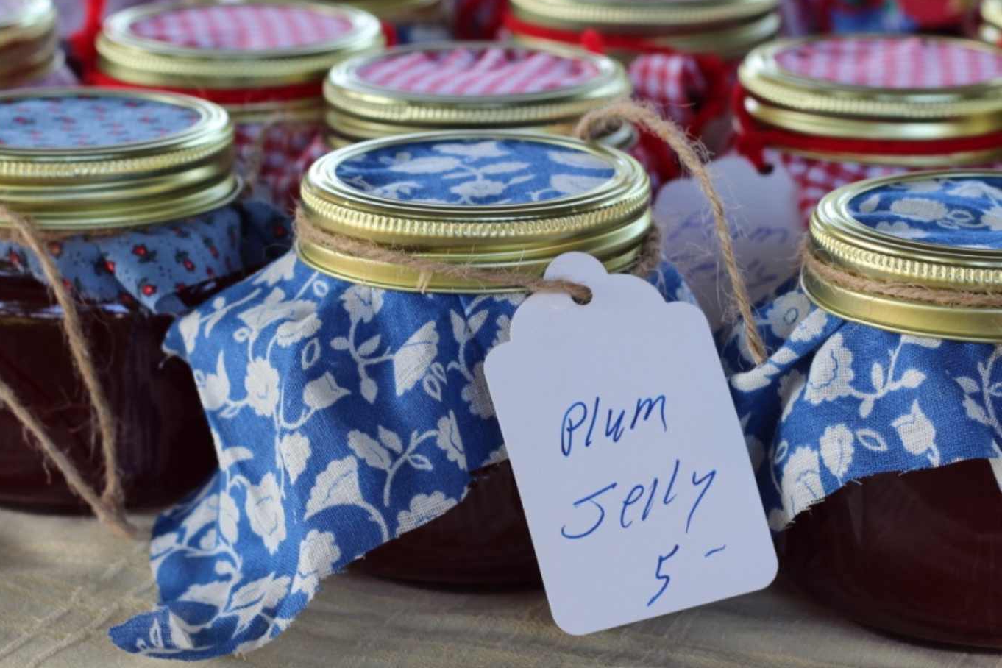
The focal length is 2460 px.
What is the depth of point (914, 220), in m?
0.550
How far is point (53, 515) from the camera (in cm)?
62.4
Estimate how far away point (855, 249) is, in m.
0.531
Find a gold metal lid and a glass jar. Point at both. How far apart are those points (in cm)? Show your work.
Gold metal lid: pixel (474, 205), depth ≈ 54.7 cm
Glass jar: pixel (103, 249), depth ≈ 59.1 cm
Gap across the image ≈ 8.7 cm
Depth gap = 59.1 − 54.7 = 4.4 cm
Straight-line distance = √(gap across the image² + depth gap²) = √(8.7² + 4.4²) = 9.7 cm
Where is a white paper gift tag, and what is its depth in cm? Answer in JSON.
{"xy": [626, 454], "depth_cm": 54.5}
